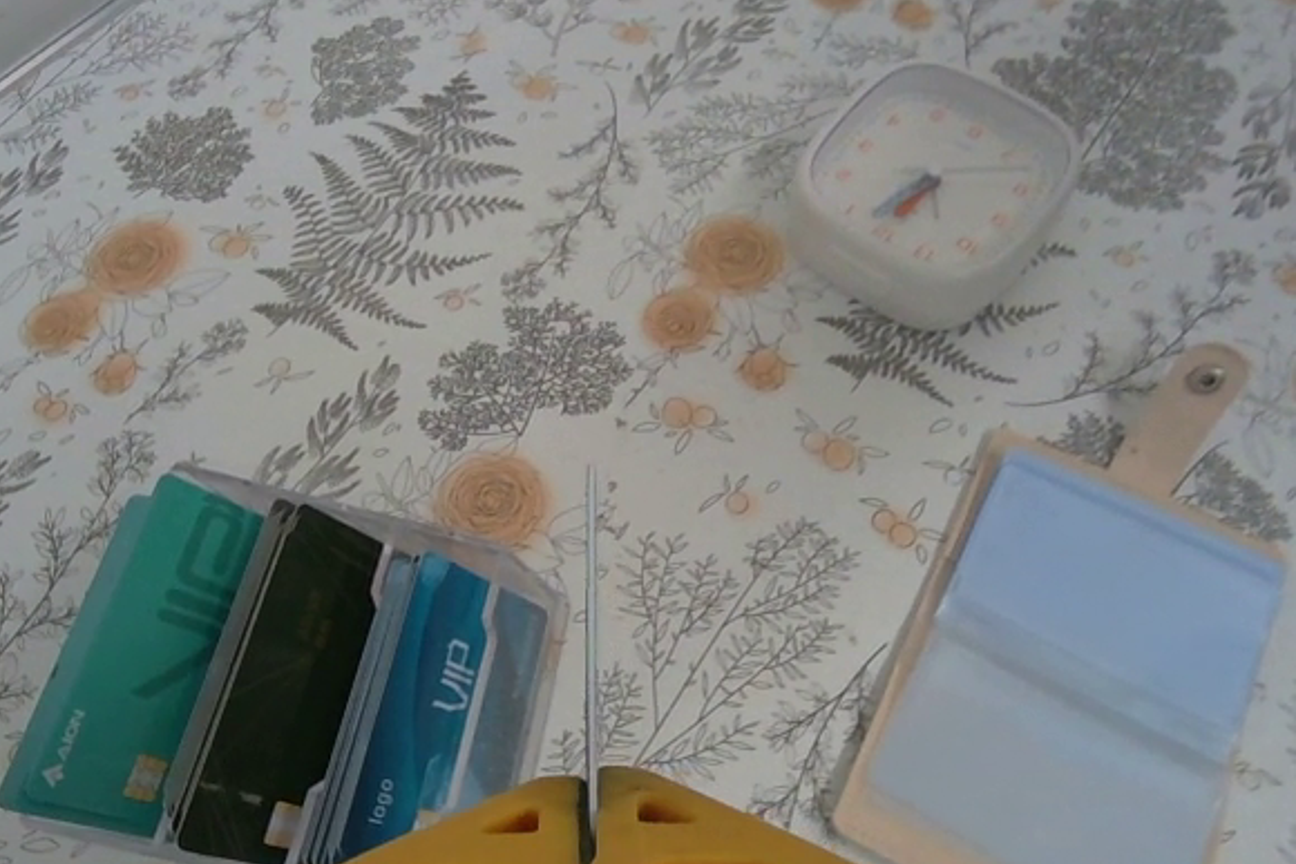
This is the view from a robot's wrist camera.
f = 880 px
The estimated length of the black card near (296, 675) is 0.093 m.
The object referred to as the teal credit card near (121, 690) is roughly 0.092 m long.
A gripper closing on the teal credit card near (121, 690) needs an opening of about 0.036 m.
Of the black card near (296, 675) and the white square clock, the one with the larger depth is the white square clock.
